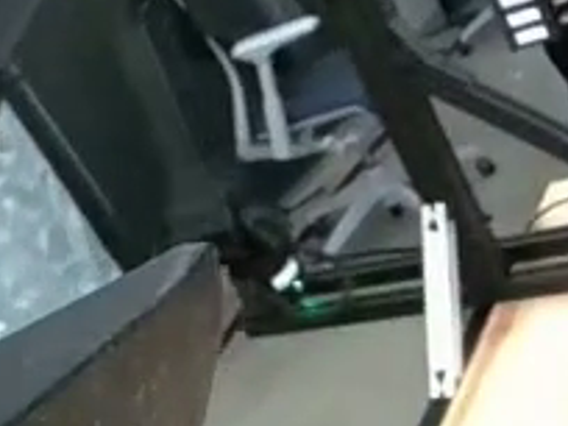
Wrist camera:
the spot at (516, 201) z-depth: 0.84 meters
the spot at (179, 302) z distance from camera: 0.10 meters
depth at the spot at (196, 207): 0.89 meters
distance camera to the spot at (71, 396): 0.08 meters
